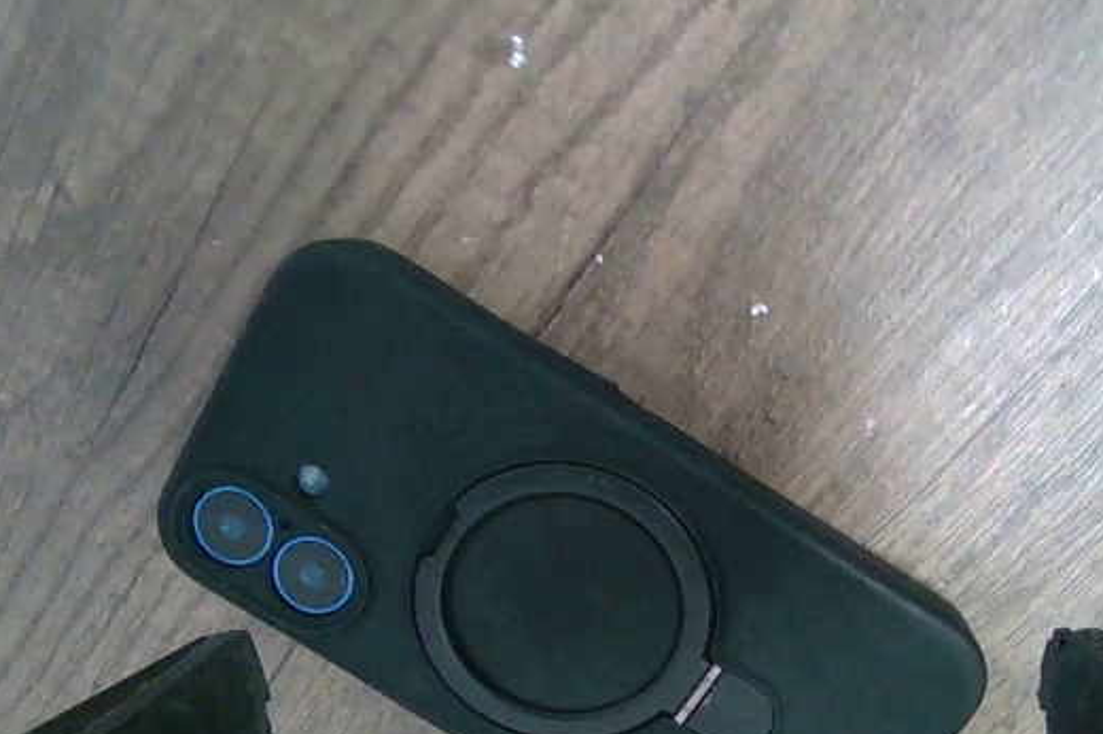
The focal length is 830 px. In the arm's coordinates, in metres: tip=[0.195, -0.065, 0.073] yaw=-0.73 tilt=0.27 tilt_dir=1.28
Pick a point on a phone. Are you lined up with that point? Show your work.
Phone: pixel (450, 510)
Where the gripper would land: (685, 518)
Offset right in the image ≈ -0.042 m
Offset up in the image ≈ 0.001 m
Image right, in the arm's axes = (cos(yaw), sin(yaw)) = (cos(-0.73), sin(-0.73)) = (0.745, -0.667)
Image up, in the arm's axes = (-sin(yaw), cos(yaw)) = (0.667, 0.745)
Move = offset right × image right + offset up × image up = -0.042 × (0.745, -0.667) + 0.001 × (0.667, 0.745) = (-0.031, 0.029) m
Target = tip + move = (0.195, -0.065) + (-0.031, 0.029) = (0.164, -0.036) m
Length of the move = √((-0.031)² + 0.029²) = 0.042 m
Lined up (within 0.02 m)? 0.042 ≥ 0.02, so no
